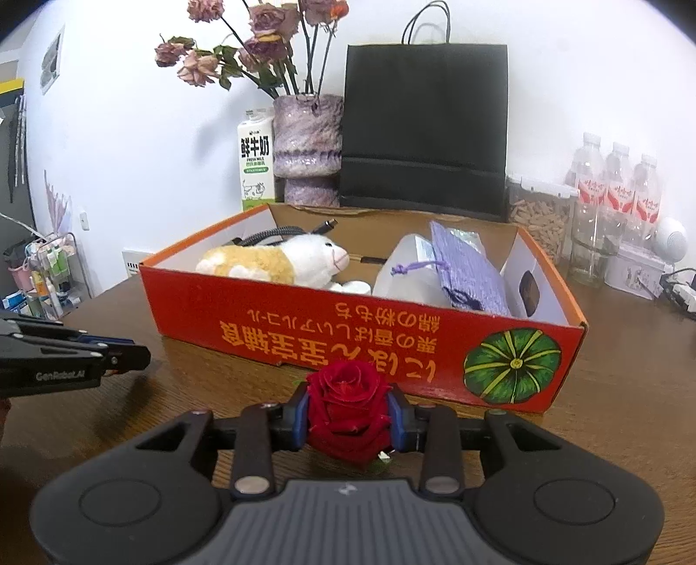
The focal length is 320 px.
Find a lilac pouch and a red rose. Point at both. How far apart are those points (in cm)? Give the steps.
Lilac pouch: at (474, 285), depth: about 21.1 cm
Red rose: at (349, 409), depth: about 11.9 cm
Offset in the image plane: about 10.3 cm
Depth offset = 21.1 - 11.9 = 9.2 cm
Total distance = sqrt(offset in the image plane^2 + depth offset^2) = sqrt(10.3^2 + 9.2^2) = 13.8 cm
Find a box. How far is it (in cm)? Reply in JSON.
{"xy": [438, 352], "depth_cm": 18.2}
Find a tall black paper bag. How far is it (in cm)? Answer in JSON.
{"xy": [426, 111], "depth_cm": 39.6}
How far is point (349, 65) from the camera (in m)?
0.399
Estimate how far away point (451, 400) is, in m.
0.199
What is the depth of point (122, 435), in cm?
16.5
